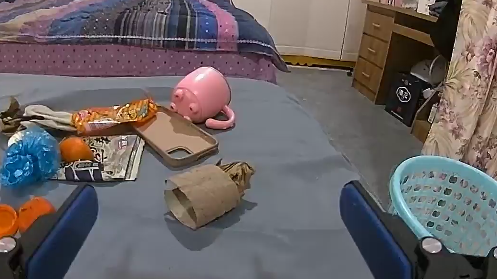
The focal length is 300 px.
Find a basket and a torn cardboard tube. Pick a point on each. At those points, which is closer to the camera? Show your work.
Basket: at (448, 200), depth ≈ 36.6 cm
Torn cardboard tube: at (201, 193), depth ≈ 25.6 cm
Comparison: 25.6 < 36.6
Closer to the camera: torn cardboard tube
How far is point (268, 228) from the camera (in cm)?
26.2
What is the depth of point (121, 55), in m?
1.18
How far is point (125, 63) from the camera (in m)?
1.20
